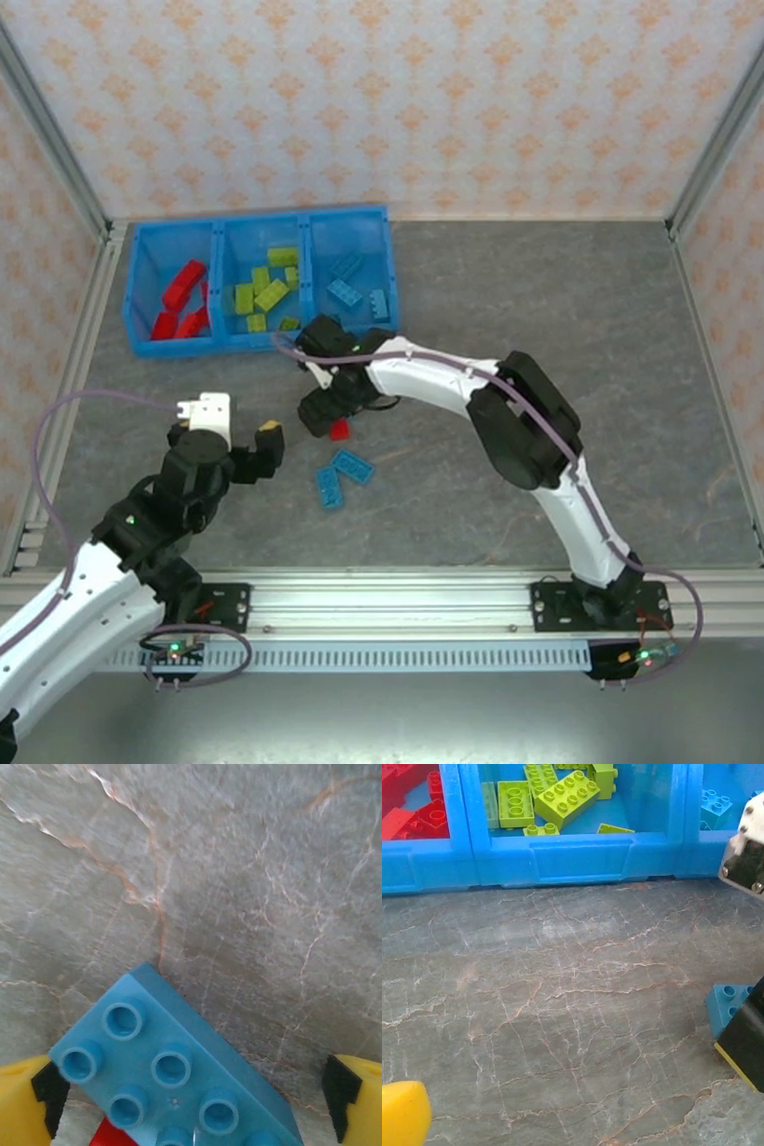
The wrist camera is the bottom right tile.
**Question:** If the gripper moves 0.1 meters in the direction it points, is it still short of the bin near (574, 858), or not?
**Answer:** yes

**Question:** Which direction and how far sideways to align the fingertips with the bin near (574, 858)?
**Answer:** left by 27 millimeters

